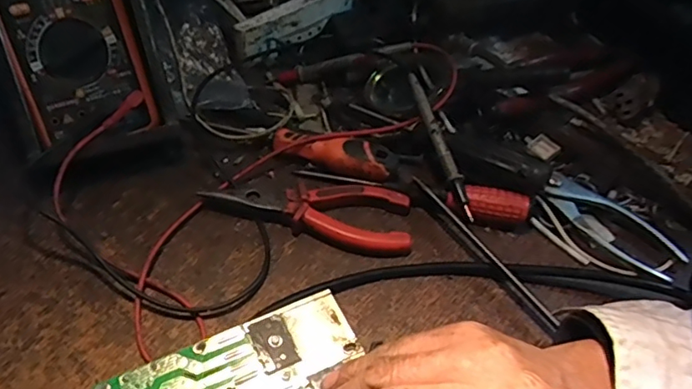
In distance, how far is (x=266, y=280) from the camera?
1.185 ft

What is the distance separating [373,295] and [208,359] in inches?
4.80

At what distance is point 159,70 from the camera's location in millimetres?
396

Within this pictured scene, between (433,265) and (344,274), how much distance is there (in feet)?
0.20

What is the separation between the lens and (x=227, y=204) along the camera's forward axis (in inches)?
15.27

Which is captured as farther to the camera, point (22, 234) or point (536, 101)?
point (536, 101)

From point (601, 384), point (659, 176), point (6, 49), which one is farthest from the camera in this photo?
point (659, 176)

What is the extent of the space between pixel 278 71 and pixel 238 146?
10.8cm

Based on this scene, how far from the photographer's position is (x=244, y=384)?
0.913 feet

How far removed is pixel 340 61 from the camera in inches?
18.98

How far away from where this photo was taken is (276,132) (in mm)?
427

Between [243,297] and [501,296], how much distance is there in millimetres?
170

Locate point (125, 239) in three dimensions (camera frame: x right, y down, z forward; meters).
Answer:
(-0.154, 0.032, 0.369)

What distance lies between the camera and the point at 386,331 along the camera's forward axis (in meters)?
0.35

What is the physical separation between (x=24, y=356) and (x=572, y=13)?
51.7 centimetres

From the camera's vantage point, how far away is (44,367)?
0.998 ft

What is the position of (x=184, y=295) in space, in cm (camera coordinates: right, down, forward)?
(-10.5, 6.6, 34.5)

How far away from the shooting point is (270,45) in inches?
19.60

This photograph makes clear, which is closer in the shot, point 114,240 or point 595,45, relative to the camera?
point 114,240

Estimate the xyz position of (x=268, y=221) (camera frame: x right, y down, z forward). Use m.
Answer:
(-0.057, 0.020, 0.390)

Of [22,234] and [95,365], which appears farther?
[22,234]

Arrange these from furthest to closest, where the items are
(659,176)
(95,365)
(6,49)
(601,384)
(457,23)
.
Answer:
(457,23) > (659,176) > (6,49) > (95,365) > (601,384)

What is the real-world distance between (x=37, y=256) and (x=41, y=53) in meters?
0.14
